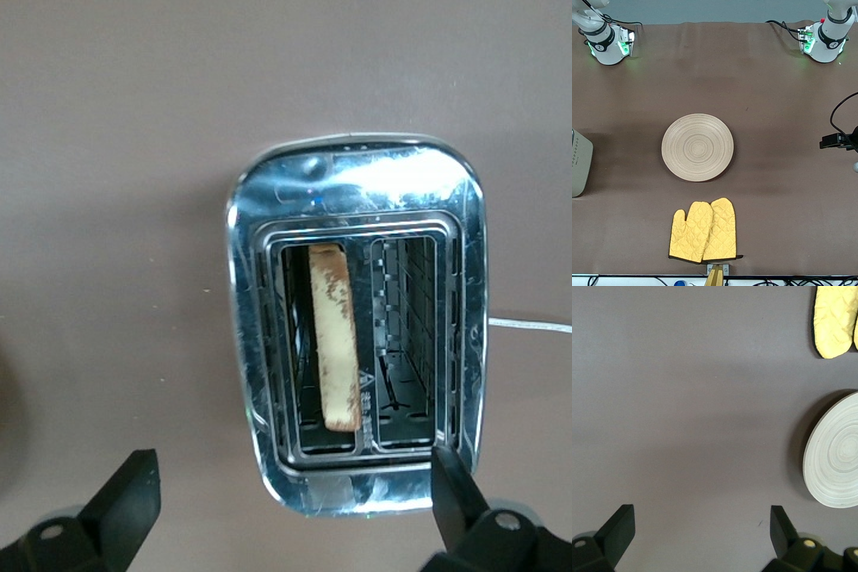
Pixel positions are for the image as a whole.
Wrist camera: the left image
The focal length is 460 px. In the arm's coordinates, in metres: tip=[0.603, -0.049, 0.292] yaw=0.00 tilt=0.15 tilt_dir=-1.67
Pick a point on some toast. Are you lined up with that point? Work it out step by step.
Toast: pixel (335, 353)
Where the gripper would land: (310, 319)
Offset right in the image ≈ 0.016 m
Offset up in the image ≈ -0.011 m
Image right, in the arm's axes = (cos(yaw), sin(yaw)) = (cos(0.00), sin(0.00)) = (1.000, 0.000)
Image up, in the arm's axes = (-sin(yaw), cos(yaw)) = (0.000, 1.000)
Move = offset right × image right + offset up × image up = 0.016 × (1.000, 0.000) + (-0.011) × (0.000, 1.000) = (0.016, -0.011) m
Goal = tip + move = (0.603, -0.049) + (0.016, -0.011) = (0.619, -0.060) m
Distance to move = √(0.016² + (-0.011)²) = 0.019 m
Lined up (within 0.02 m)? 0.019 < 0.02, so yes
